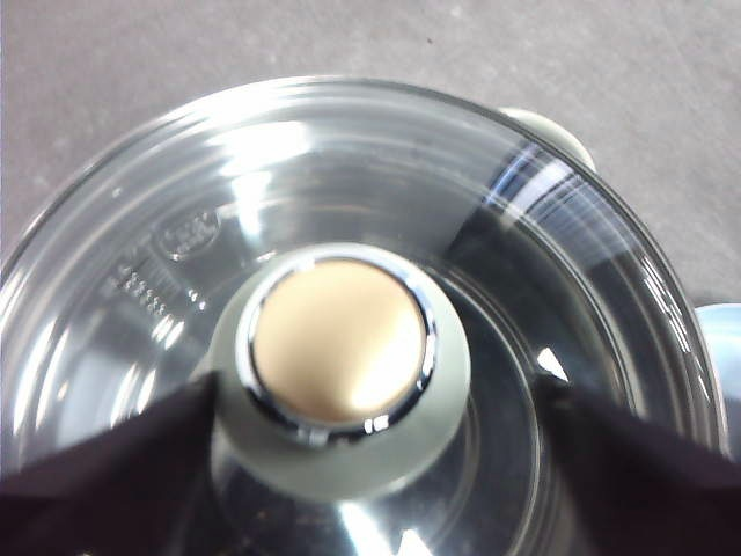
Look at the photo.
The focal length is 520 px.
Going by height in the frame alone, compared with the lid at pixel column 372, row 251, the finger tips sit lower.
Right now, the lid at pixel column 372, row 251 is 34 millimetres from the gripper tips.
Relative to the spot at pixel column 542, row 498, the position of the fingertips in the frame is higher.
